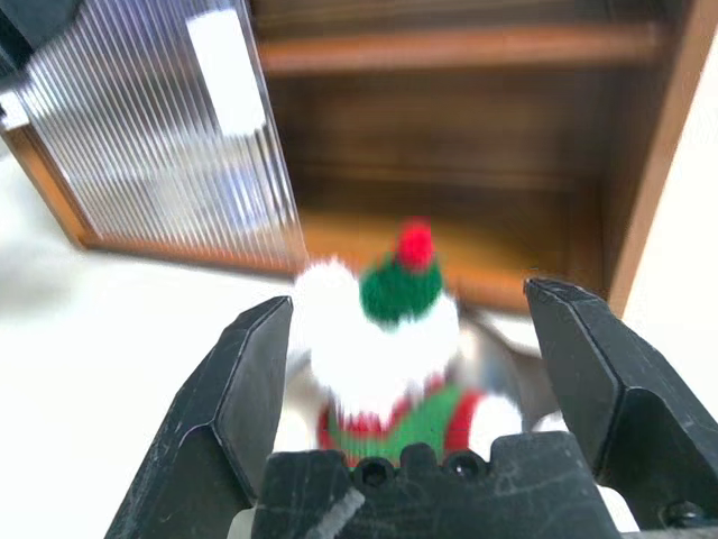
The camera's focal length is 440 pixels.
Point [506, 48] sits 10.1 inches from the camera.
When point [549, 281] and point [696, 399] are compared by camera distance, the farther is point [549, 281].
The actual distance between point [506, 48] and point [696, 399] is close to 9.7 inches.
The Euclidean distance from point [203, 140] to point [229, 496] measures 14.3 inches.
Of the two, point [229, 496] and point [203, 140], the one nearest the camera is point [229, 496].
From where the picture was taken, point [555, 349] is about 3.6 inches away.
The distance between the lens and point [203, 430] is 2.6 inches.
A straight line from point [203, 430] to point [549, 281] would be 3.3 inches long.
